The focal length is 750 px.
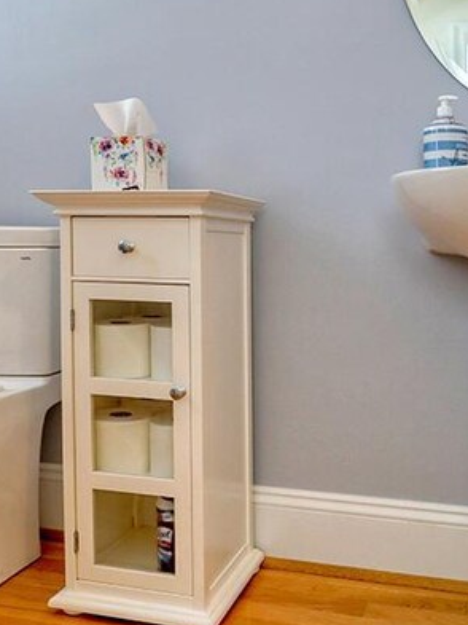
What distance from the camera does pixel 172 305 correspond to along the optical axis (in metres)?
1.36

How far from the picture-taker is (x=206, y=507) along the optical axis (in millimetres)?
1378

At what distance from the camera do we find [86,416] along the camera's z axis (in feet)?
4.68

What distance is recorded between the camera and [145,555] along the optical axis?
1460 mm

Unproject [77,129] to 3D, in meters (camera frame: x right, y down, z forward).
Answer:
(-0.37, -0.43, 1.78)

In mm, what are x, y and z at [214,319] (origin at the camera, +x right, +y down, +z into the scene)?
(-37, 14, 1417)

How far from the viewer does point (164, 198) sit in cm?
133

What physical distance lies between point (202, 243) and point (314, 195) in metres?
0.36

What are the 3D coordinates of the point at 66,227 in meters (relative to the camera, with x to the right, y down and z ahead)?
(-0.32, -0.16, 1.42)

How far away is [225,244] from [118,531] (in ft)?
2.00

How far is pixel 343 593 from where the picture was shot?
1.52 meters

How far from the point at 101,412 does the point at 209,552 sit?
34cm

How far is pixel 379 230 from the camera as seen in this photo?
155 cm

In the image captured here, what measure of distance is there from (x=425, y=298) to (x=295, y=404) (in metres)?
0.36

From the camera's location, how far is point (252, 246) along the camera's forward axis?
1639mm

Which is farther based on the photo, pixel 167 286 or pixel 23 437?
pixel 23 437

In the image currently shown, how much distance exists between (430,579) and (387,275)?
2.09 feet

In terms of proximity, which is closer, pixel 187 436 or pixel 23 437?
pixel 187 436

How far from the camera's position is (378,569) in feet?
5.18

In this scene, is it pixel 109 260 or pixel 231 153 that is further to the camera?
pixel 231 153

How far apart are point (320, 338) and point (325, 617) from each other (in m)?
0.56
